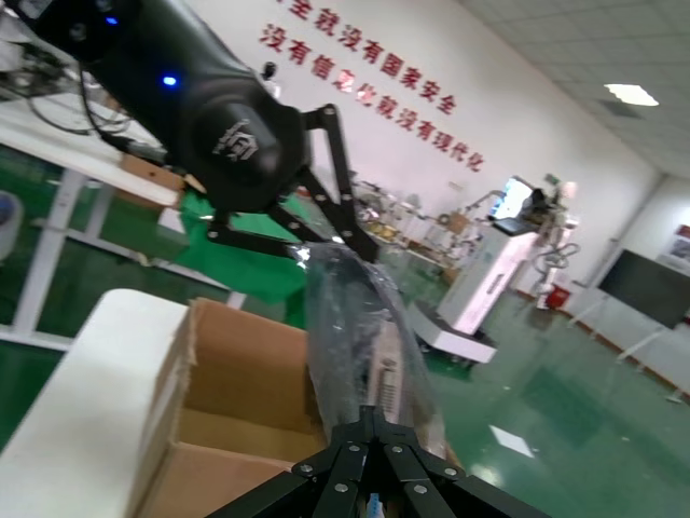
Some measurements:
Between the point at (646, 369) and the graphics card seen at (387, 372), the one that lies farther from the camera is the point at (646, 369).
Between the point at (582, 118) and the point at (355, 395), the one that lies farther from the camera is the point at (582, 118).
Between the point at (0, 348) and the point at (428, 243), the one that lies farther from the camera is the point at (428, 243).
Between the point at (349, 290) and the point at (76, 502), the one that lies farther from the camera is the point at (76, 502).
